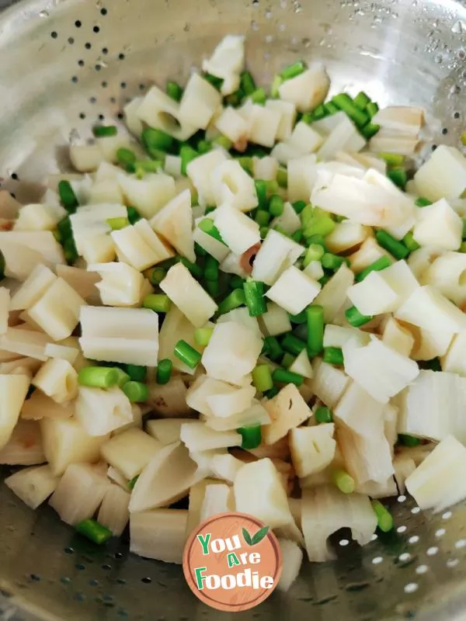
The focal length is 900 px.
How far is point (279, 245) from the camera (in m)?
0.259
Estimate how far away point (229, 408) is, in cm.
23.9
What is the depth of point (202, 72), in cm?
31.3
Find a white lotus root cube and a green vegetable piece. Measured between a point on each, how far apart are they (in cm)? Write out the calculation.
White lotus root cube: at (379, 369), depth ~ 24.2 cm
Green vegetable piece: at (315, 328), depth ~ 25.3 cm
Offset in the image plane ~ 1.9 cm
Depth offset = 25.3 - 24.2 = 1.1 cm
Straight-line distance = sqrt(offset in the image plane**2 + depth offset**2) = sqrt(1.9**2 + 1.1**2) = 2.2 cm
